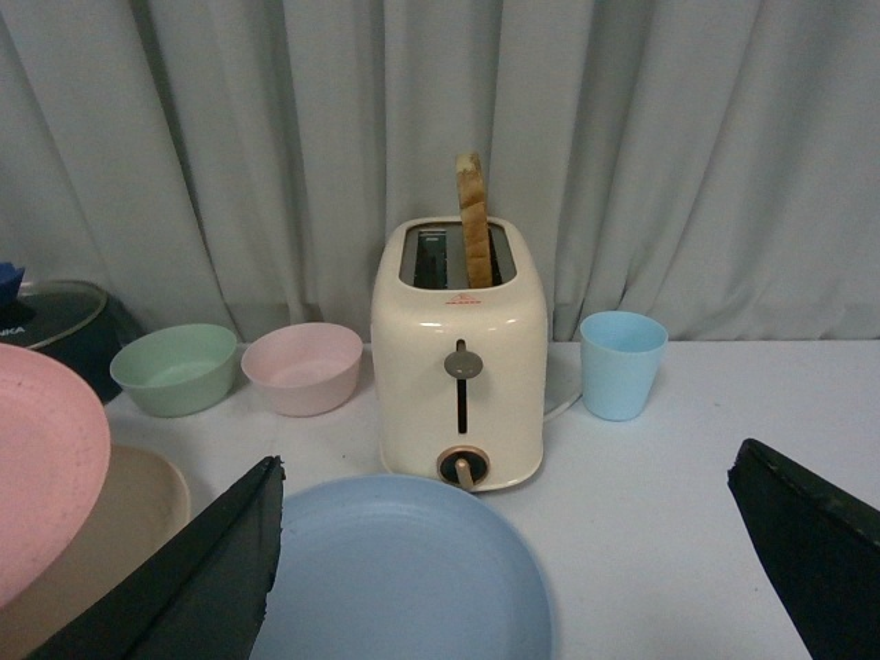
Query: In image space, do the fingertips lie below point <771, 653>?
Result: no
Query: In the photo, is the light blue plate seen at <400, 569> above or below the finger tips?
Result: below
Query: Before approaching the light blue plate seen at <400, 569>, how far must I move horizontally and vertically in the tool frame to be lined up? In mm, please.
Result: left by 36mm / down by 254mm
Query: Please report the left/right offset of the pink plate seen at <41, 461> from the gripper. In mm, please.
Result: left by 252mm
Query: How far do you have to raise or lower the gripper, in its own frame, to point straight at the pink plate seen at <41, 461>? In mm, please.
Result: down by 162mm
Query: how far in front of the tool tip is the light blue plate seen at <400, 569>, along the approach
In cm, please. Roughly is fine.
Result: 17cm
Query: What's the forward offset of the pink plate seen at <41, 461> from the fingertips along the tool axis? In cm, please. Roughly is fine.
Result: 17cm
